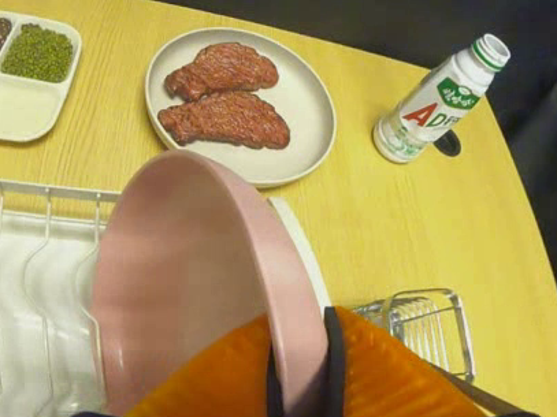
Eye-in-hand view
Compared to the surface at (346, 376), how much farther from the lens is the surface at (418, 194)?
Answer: 408 mm.
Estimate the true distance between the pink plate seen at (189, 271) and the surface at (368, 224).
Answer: 272 mm.
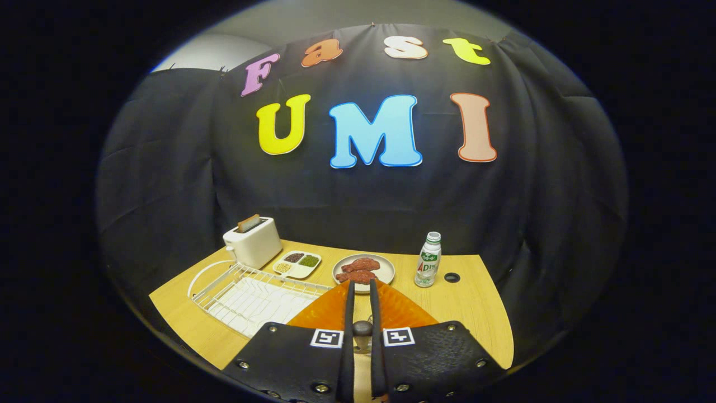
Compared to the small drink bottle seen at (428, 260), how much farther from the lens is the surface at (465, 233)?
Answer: 184 mm.
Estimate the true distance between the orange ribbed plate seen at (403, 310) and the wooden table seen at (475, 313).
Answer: 458 mm.
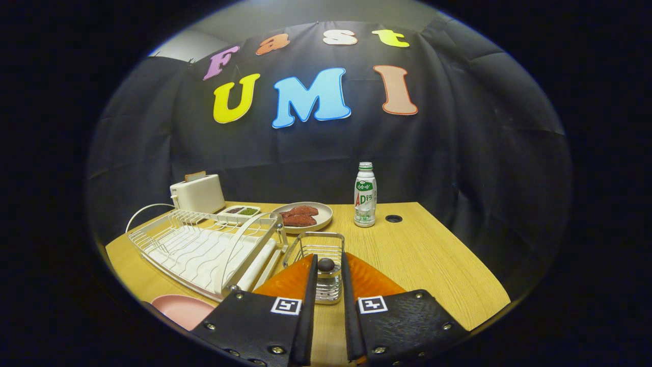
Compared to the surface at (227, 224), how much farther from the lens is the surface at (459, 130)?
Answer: 70 mm.
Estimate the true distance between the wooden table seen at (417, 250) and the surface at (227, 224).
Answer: 554 mm.
